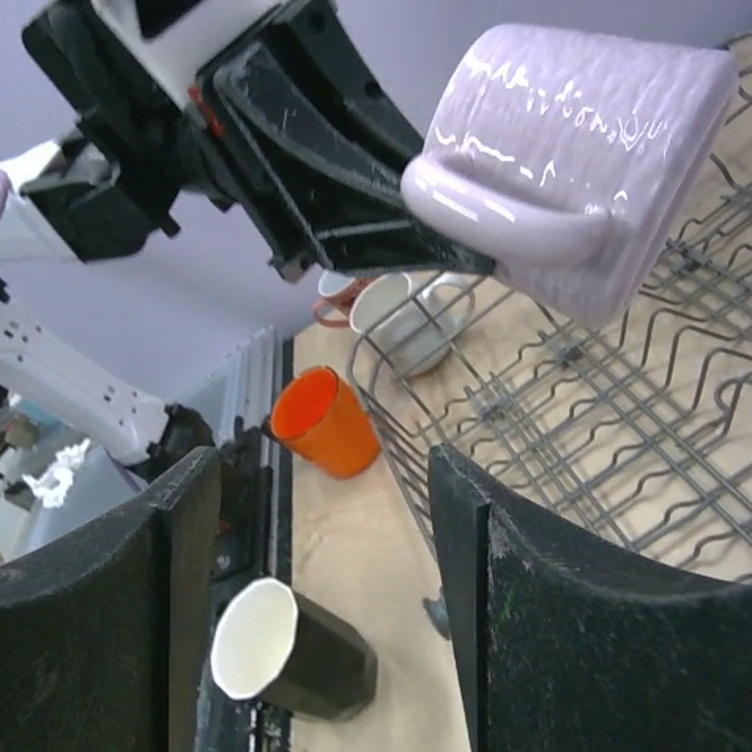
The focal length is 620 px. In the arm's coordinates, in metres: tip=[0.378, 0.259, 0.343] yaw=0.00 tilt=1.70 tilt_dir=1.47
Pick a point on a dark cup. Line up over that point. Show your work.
Dark cup: at (282, 669)
Where the gripper would land: below the picture
Error right in the picture ≈ -0.207 m
Error up in the picture ≈ 0.077 m
Picture right, in the arm's axes = (cos(yaw), sin(yaw)) = (cos(0.00), sin(0.00)) = (1.000, 0.000)
Picture up, in the arm's axes = (-sin(yaw), cos(yaw)) = (0.000, 1.000)
Move = error right × picture right + error up × picture up = -0.207 × (1.000, 0.000) + 0.077 × (0.000, 1.000) = (-0.207, 0.077) m
Target = tip + move = (0.378, 0.259) + (-0.207, 0.077) = (0.171, 0.336) m
Distance to move = √((-0.207)² + 0.077²) = 0.221 m
Lined up already (within 0.02 m)? 0.221 ≥ 0.02, so no
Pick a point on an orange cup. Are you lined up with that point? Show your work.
Orange cup: at (325, 418)
Where the gripper would land: below the picture
Error right in the picture ≈ -0.186 m
Error up in the picture ≈ 0.312 m
Picture right, in the arm's axes = (cos(yaw), sin(yaw)) = (cos(0.00), sin(0.00)) = (1.000, 0.000)
Picture up, in the arm's axes = (-sin(yaw), cos(yaw)) = (0.000, 1.000)
Move = error right × picture right + error up × picture up = -0.186 × (1.000, 0.000) + 0.312 × (0.000, 1.000) = (-0.186, 0.312) m
Target = tip + move = (0.378, 0.259) + (-0.186, 0.312) = (0.192, 0.571) m
Distance to move = √((-0.186)² + 0.312²) = 0.363 m
Lined up (within 0.02 m)? 0.363 ≥ 0.02, so no
